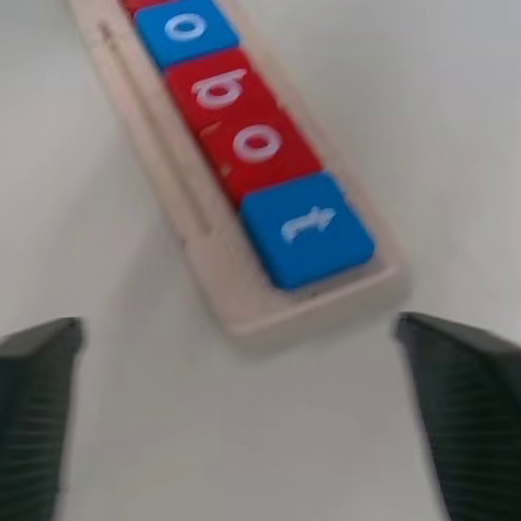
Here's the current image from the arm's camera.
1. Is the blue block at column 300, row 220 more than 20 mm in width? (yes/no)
yes
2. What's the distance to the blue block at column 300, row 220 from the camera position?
0.169 m
